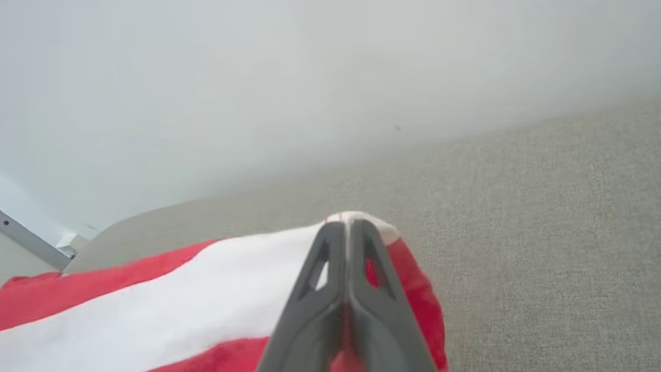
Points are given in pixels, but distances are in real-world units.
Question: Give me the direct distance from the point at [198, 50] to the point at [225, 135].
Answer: ~15.6 cm.

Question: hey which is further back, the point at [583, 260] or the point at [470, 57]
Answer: The point at [470, 57].

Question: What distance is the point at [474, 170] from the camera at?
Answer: ~32.3 cm.

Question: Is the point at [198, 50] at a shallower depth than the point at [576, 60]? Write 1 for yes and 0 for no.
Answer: 0

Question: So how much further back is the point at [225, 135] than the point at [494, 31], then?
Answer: ~26.6 cm.

